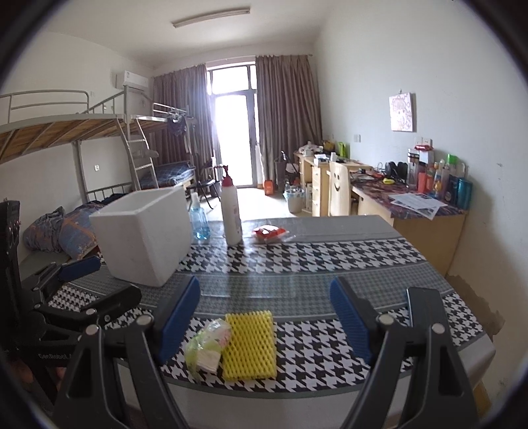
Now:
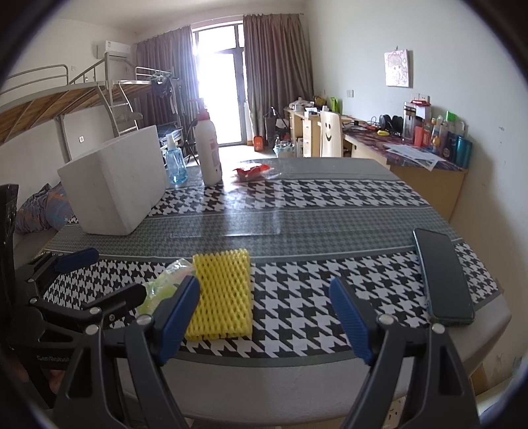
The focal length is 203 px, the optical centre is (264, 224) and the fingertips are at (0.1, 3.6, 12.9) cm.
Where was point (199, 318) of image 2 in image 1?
[236, 365]
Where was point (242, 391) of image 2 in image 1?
[268, 416]
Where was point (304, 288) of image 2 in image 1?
[315, 341]
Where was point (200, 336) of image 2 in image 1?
[236, 377]
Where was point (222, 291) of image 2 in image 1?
[252, 344]
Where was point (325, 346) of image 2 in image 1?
[330, 384]
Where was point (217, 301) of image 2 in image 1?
[249, 352]
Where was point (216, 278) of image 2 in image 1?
[247, 334]
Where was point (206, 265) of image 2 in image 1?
[238, 323]
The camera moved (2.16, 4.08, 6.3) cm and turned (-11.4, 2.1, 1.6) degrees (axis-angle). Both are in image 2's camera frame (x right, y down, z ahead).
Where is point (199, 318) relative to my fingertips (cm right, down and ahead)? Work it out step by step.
In image 1: (236, 365)
Lens distortion: large, but it has little effect on this depth
Without the rotation = (236, 365) rotated by (11.4, -2.1, -1.6) degrees = (235, 313)
Parallax in x = 235 - 199 = 36 px
Pixels from centre = 235 - 264 = -29 px
Depth = (focal length * move right - pixels from centre * move ahead) / parallax = (203 * 2.16 - (-29) * 6.3) / 36 = (438.48 - (-182.7)) / 36 = 621.18 / 36 = 17.3 cm
Right of the camera ~ -6.2 cm
Down from the camera ~ 9.1 cm
From the fingertips = (right, down, depth) - fingertips = (-6.2, 9.1, 17.3) - (0.1, 3.6, 12.9) = (-6.3, 5.5, 4.4) cm
Between the fingers? no
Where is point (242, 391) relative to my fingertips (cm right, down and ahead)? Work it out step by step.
In image 1: (268, 416)
Lens distortion: too large to triangulate
Depth ~ 11.9 cm
Right of the camera ~ -1.7 cm
Down from the camera ~ 13.1 cm
From the fingertips = (right, down, depth) - fingertips = (-1.7, 13.1, 11.9) - (0.1, 3.6, 12.9) = (-1.8, 9.5, -1.0) cm
Between the fingers? no
